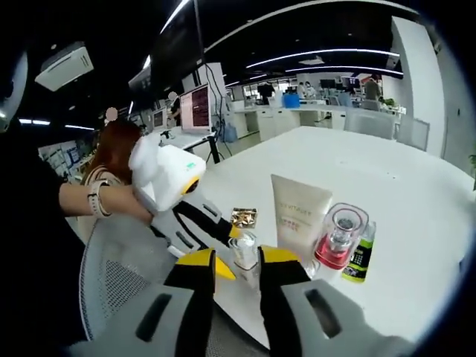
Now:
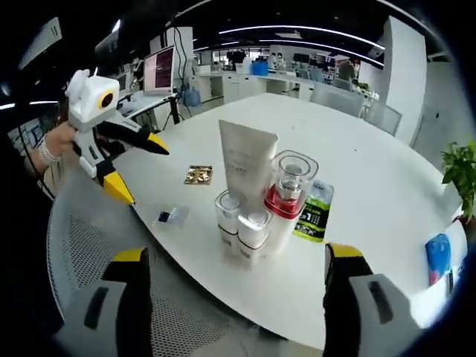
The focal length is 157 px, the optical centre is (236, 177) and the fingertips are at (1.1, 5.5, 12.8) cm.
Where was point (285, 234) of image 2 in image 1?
[331, 281]
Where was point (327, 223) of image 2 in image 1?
[369, 262]
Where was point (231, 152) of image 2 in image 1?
[284, 206]
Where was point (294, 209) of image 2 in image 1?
[343, 260]
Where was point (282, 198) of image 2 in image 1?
[332, 250]
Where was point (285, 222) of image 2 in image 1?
[333, 272]
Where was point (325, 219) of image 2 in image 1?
[368, 257]
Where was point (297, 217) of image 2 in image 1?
[344, 266]
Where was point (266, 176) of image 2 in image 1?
[318, 229]
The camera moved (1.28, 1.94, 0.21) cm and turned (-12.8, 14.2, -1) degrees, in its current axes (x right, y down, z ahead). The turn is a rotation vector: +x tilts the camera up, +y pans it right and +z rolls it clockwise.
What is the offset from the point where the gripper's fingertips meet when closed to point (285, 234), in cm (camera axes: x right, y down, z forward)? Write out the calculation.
Match in image 1: (331, 281)
Lens distortion: too large to triangulate
Estimated depth ≈ 16.3 cm
Right of the camera ≈ 5.4 cm
Down from the camera ≈ 6.4 cm
Offset = (right, down, depth) - fingertips = (5.4, 6.4, 16.3) - (1.1, 5.5, 12.8) = (4.3, 0.9, 3.5) cm
Between the fingers? no
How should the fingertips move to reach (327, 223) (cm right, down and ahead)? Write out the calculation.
Match in image 1: (369, 262)
Lens distortion: too large to triangulate
Estimated depth ≈ 25.1 cm
Right of the camera ≈ 17.1 cm
Down from the camera ≈ 8.7 cm
Offset = (right, down, depth) - fingertips = (17.1, 8.7, 25.1) - (1.1, 5.5, 12.8) = (16.0, 3.2, 12.3) cm
Between the fingers? no
